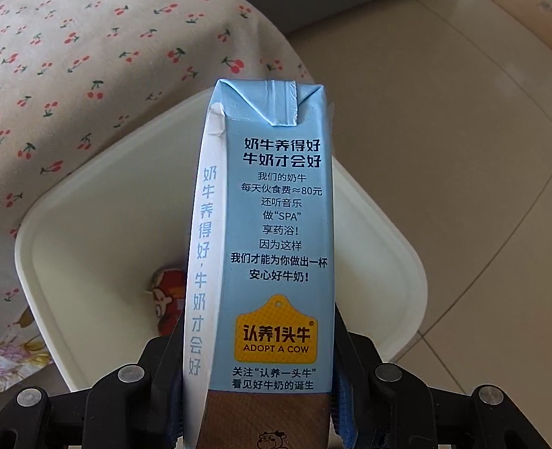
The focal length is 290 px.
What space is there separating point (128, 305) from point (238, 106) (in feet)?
1.090

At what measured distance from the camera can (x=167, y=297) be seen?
373 millimetres

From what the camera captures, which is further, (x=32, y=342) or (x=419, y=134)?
(x=419, y=134)

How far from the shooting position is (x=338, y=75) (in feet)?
1.790

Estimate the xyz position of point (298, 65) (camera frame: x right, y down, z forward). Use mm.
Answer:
(20, -136, 266)

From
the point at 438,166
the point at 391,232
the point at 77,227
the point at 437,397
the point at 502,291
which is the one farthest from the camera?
the point at 438,166

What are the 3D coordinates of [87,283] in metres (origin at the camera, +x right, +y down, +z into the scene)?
(-0.173, 0.056, 0.272)

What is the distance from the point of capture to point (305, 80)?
28.0 centimetres

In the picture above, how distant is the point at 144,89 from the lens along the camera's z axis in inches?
7.73

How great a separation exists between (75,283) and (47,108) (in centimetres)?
15.0

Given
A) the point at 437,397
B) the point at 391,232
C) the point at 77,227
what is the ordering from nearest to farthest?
1. the point at 437,397
2. the point at 391,232
3. the point at 77,227

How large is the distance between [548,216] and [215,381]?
653mm

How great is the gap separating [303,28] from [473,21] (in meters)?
0.508

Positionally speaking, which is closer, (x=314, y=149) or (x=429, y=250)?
(x=314, y=149)

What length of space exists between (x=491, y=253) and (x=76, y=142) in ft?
1.755

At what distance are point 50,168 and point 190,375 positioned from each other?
178 mm

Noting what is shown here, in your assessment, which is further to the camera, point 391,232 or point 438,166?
point 438,166

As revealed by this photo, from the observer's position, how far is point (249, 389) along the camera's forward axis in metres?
0.076

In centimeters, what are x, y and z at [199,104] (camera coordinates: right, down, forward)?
(-5.6, -8.8, 23.3)

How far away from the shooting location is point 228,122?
88 millimetres

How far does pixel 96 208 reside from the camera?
239 millimetres

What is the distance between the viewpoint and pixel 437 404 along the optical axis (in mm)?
68

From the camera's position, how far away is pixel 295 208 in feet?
0.283
